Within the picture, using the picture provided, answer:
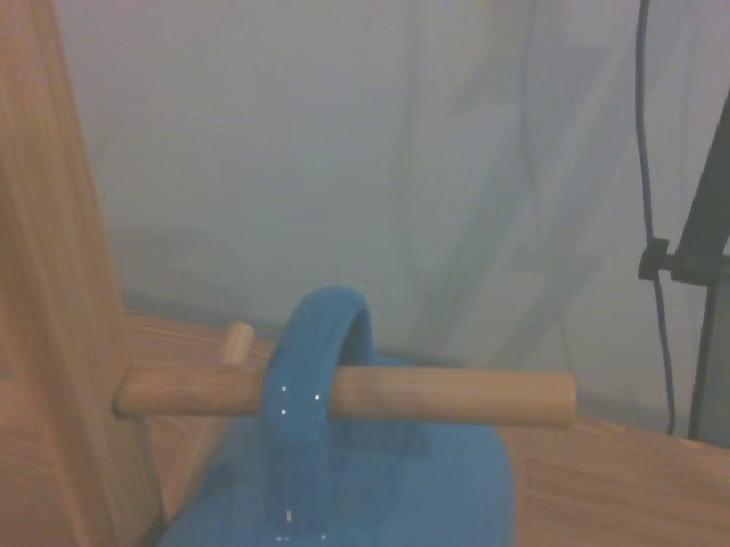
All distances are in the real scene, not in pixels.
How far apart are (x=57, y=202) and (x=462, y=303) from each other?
0.68m

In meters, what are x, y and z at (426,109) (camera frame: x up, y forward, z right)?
(0.151, 0.634, 0.057)

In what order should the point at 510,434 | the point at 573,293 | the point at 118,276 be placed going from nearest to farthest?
1. the point at 510,434
2. the point at 573,293
3. the point at 118,276

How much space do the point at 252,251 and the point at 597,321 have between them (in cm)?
38.0

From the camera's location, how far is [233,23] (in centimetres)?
62.3

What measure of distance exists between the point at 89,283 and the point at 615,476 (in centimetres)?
35.2

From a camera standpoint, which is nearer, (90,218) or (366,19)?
(90,218)

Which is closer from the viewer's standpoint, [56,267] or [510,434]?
[56,267]

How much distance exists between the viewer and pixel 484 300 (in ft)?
2.48

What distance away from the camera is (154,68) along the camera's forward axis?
668 millimetres

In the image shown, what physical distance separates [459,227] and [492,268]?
0.197 feet

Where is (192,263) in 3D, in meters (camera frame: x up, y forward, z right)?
(0.015, 0.817, -0.198)

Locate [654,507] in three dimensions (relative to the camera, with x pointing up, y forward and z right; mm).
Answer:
(-124, 379, 156)

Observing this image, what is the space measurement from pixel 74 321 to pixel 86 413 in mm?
20

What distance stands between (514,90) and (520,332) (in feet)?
0.92

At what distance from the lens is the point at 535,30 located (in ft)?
1.88

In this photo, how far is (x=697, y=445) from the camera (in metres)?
0.41

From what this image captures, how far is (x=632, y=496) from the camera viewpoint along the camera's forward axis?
0.38 meters

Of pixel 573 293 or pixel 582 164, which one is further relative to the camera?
pixel 573 293

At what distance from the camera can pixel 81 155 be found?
10.6 centimetres

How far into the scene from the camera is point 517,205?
0.68 m

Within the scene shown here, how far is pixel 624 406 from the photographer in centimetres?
80.7

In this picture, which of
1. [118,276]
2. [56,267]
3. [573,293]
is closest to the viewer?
[56,267]
